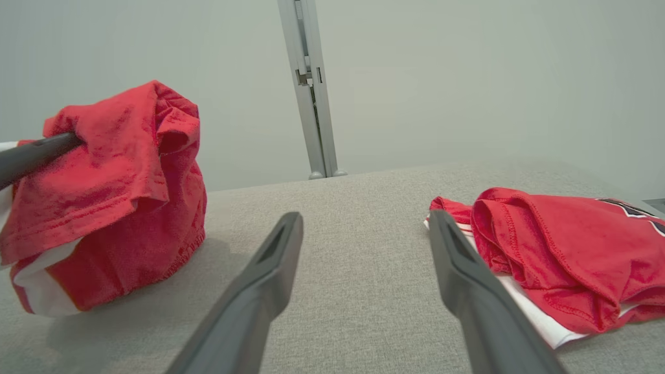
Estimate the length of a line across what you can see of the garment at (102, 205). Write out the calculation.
Real size ≈ 16.2 cm
Endpoints: (73, 106), (128, 293)
Size in pixels = √((128 - 73)² + (293 - 106)²) = 195 px
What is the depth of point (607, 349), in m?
0.222
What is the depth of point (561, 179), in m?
0.450
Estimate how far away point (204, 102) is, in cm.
77.6
